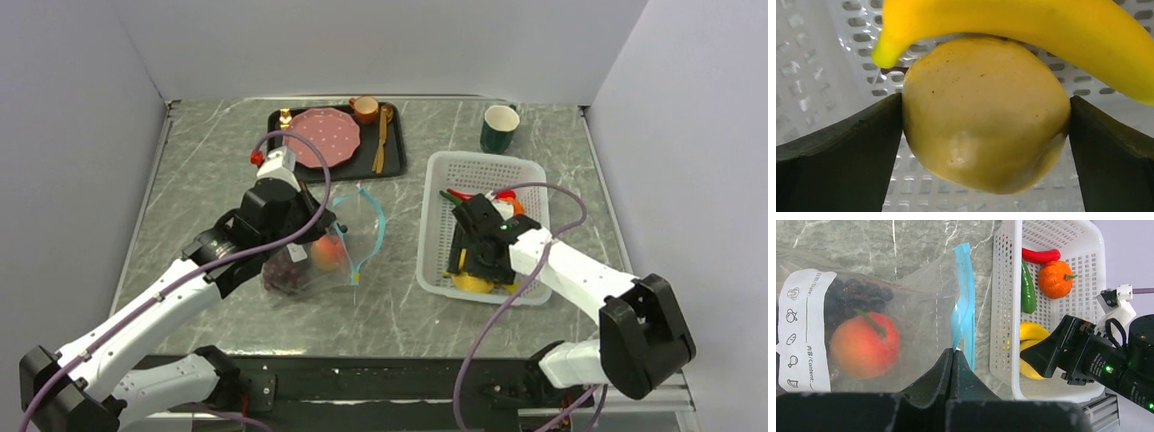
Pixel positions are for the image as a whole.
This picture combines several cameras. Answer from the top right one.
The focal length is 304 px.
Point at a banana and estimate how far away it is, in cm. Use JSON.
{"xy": [1028, 5], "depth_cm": 12.5}
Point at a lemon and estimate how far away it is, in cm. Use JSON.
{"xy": [981, 144], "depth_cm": 11.4}
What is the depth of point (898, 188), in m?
0.159
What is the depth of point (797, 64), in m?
0.152
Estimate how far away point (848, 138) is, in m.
0.094
